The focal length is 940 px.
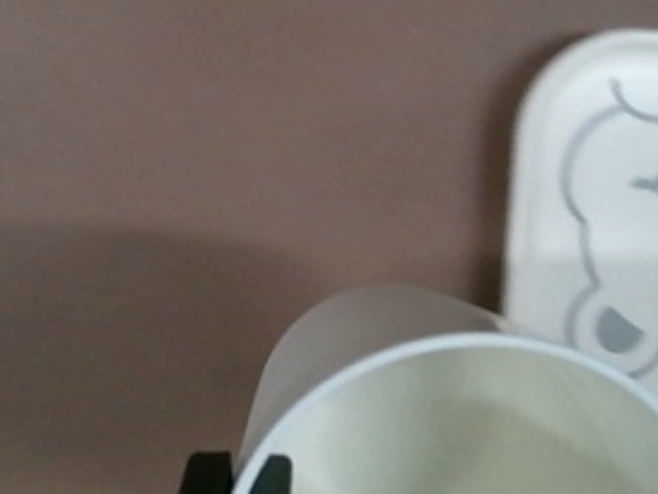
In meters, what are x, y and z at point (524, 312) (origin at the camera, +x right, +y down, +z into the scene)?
(0.057, 0.019, 0.280)

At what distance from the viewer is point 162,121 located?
0.876ft

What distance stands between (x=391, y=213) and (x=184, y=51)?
76mm

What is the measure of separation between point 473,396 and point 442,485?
0.071ft

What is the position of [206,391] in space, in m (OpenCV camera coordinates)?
(-0.037, 0.043, 0.279)

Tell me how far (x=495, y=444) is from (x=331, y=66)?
0.117 m

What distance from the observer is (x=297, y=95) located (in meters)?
0.269

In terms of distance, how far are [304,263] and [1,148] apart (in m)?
0.094

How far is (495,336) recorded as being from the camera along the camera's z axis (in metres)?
0.145

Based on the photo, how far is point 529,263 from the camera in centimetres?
27.8

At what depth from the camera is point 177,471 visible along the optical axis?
28.2cm

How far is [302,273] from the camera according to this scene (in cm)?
27.7

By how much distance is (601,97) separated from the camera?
272 mm

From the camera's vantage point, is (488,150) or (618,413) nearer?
(618,413)

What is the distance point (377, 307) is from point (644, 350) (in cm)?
12.5

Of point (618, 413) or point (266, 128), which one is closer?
point (618, 413)

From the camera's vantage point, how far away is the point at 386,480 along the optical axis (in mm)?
221

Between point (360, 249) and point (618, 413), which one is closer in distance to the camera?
point (618, 413)

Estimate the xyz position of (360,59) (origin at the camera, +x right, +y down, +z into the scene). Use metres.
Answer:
(0.009, -0.055, 0.269)

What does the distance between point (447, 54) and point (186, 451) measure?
0.141m

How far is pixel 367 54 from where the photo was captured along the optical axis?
0.883 ft
